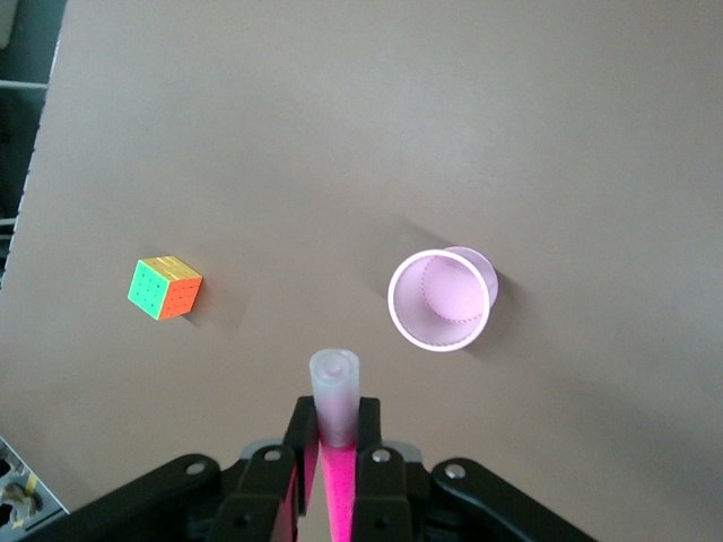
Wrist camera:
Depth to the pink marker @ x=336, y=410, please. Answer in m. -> 0.146 m
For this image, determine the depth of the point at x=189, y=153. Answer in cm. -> 58.6 cm
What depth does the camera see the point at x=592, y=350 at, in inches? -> 16.7 in
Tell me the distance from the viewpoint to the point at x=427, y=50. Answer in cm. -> 44.9 cm
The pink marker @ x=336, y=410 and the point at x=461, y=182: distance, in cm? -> 35.6 cm
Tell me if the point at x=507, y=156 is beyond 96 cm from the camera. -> No
